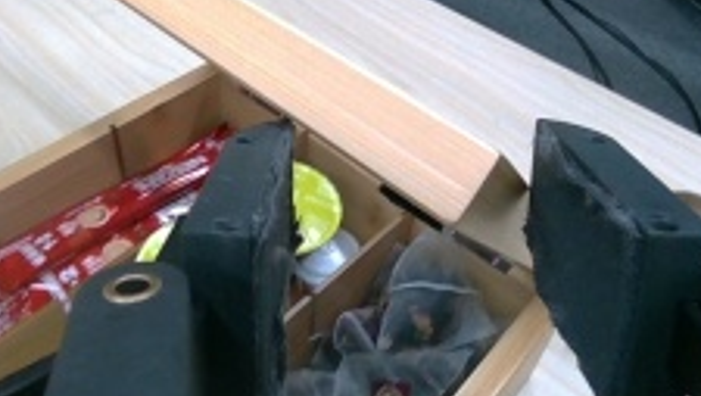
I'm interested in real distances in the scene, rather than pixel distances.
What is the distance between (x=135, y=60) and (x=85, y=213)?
20.4 centimetres

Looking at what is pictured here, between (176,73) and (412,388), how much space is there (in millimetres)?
313

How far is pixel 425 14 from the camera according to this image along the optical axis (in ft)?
1.858

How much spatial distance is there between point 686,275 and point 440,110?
1.378ft

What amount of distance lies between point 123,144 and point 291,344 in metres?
0.141

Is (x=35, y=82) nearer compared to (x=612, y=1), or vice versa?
(x=35, y=82)

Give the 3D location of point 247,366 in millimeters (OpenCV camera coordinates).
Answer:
(-10, 17, 70)

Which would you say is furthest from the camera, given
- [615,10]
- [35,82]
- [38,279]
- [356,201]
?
[615,10]

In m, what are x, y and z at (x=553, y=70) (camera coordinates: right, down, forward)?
(0.160, -0.101, 0.527)

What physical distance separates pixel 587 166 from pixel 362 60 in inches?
17.50

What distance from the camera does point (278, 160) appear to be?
7.7 cm

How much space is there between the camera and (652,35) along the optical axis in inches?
67.33

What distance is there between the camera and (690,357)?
0.070m

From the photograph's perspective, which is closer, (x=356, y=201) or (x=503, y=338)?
(x=503, y=338)

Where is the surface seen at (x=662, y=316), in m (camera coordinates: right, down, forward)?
(0.032, 0.012, 0.071)

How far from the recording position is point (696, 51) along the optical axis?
168.4cm

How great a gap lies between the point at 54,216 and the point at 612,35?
1642mm

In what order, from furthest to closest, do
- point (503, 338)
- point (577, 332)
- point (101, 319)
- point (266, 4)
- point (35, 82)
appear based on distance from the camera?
point (266, 4)
point (35, 82)
point (503, 338)
point (577, 332)
point (101, 319)

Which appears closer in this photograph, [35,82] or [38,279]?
[38,279]

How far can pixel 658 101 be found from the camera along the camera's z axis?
1.526m

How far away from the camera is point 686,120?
1.488 m

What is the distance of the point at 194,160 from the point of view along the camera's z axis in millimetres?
348

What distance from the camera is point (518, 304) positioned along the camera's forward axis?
303mm
